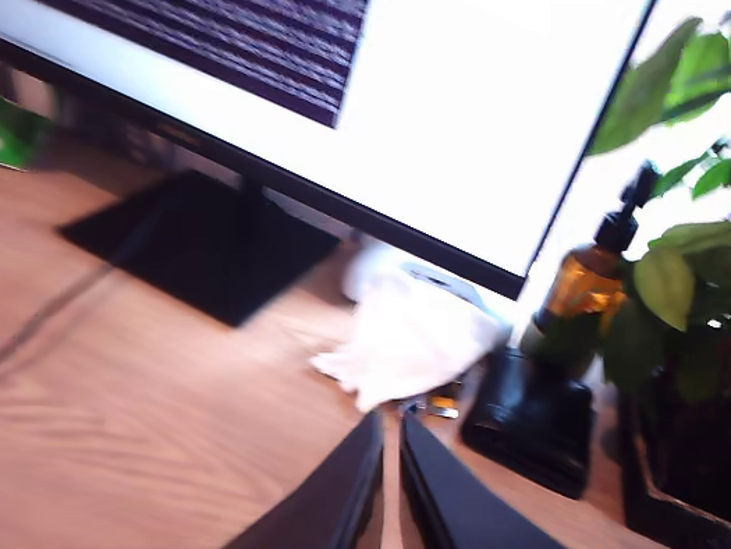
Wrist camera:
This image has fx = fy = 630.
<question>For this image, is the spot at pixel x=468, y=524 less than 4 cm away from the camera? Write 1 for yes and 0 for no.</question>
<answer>0</answer>
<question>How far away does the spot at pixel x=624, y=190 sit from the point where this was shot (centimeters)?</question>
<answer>47.9 cm.</answer>
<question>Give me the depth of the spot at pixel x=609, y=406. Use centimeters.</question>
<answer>53.1 cm.</answer>
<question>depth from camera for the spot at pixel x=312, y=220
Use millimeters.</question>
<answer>651 mm.</answer>
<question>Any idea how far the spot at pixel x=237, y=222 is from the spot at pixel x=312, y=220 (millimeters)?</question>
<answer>79 mm.</answer>
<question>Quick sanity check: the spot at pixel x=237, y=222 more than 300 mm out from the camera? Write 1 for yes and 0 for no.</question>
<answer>1</answer>
